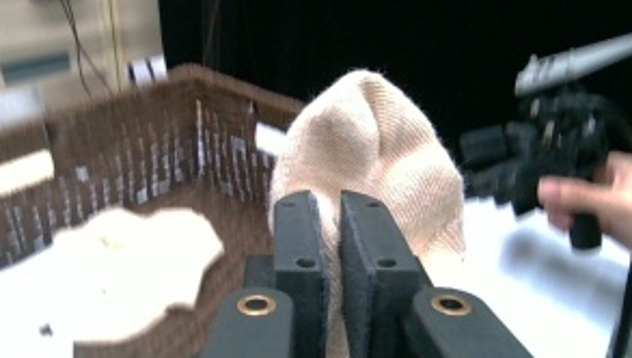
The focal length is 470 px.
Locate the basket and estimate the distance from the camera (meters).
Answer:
(147,141), 0.429 meters

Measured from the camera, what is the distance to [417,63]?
135.5 centimetres

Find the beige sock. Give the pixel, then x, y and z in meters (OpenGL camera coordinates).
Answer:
(372, 162), at (0.014, 0.004, -0.122)

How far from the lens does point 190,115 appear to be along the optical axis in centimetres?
46.1

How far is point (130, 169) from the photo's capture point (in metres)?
0.421

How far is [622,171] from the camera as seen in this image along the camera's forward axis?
37.3 centimetres

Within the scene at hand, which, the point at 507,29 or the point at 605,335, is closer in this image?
the point at 605,335

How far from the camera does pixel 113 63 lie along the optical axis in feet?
5.370

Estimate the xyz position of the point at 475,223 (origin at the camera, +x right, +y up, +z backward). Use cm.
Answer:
(16.5, -4.7, -50.0)

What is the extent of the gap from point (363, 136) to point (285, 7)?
1.565 meters

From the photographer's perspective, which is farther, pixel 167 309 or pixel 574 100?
pixel 574 100

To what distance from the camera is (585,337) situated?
375 mm

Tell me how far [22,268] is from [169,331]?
0.434 ft

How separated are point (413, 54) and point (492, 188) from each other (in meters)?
1.044

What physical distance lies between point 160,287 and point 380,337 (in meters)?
0.276

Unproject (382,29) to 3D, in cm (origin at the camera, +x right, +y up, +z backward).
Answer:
(18.8, 42.8, -138.6)

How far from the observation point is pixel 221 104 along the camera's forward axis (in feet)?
1.433

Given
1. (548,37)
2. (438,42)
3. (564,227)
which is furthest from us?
(438,42)

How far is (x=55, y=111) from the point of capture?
0.351 m
